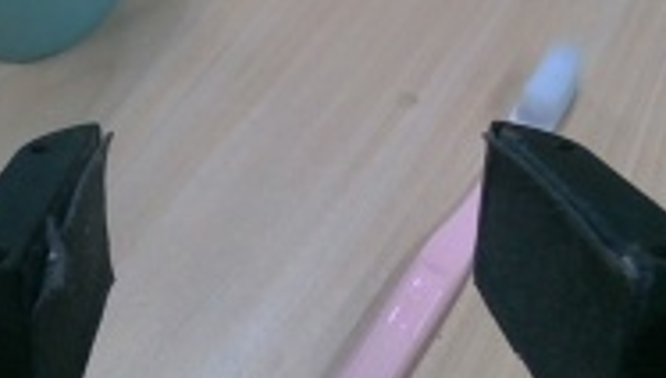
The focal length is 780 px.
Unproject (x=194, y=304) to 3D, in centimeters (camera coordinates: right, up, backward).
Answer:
(-3.6, -2.9, -19.6)

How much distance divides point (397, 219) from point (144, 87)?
0.088 metres

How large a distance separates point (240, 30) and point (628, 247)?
0.192 meters

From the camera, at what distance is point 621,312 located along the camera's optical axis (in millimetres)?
77

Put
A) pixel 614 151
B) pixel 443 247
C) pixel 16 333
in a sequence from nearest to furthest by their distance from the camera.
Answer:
pixel 16 333, pixel 443 247, pixel 614 151

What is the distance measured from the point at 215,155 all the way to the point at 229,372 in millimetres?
65

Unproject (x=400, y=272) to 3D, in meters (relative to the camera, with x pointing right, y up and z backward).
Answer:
(0.016, -0.021, -0.206)

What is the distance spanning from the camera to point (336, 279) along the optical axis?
0.203 metres

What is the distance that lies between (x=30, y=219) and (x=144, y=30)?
0.187 meters

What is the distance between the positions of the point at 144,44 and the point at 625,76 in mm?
150

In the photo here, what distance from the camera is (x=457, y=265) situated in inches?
7.97

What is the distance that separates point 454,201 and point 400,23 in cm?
7.0

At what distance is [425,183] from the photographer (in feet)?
0.727

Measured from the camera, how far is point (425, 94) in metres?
0.240

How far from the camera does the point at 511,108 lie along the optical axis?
0.781 feet

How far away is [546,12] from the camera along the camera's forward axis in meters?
0.262

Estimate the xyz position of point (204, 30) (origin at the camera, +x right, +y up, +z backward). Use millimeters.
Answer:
(-43, 53, -250)

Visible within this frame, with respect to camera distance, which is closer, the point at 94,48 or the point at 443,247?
the point at 443,247

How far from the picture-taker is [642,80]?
9.72 inches

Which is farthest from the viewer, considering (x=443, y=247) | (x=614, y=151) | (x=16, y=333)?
(x=614, y=151)

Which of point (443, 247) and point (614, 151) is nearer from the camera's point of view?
point (443, 247)

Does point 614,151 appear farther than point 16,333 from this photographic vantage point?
Yes

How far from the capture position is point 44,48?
0.772 feet
